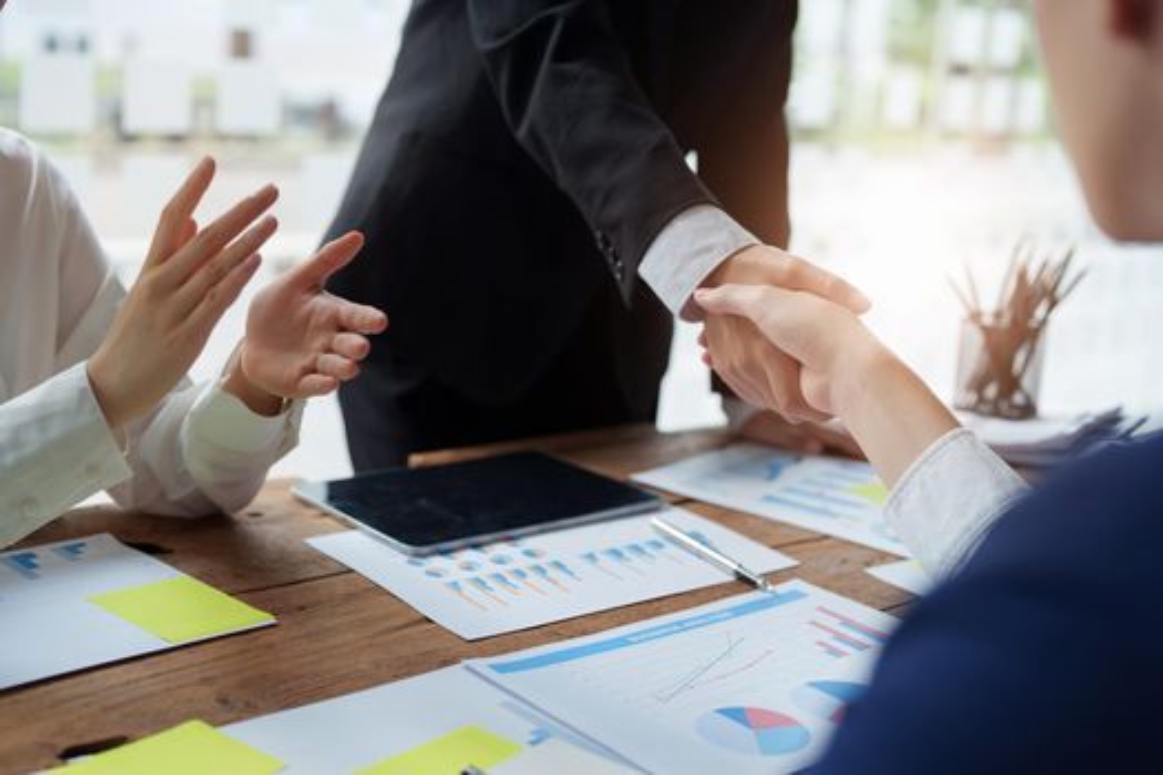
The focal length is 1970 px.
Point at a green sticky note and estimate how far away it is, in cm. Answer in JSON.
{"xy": [180, 610], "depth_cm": 124.6}
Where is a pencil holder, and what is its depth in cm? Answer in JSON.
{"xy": [1000, 366], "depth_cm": 188.0}
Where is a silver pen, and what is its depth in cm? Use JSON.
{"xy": [712, 554], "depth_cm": 139.3}
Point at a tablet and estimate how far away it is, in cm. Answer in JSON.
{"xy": [475, 501], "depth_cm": 148.9}
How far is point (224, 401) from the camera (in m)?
1.434
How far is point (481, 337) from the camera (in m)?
1.760
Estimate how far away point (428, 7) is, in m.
1.788
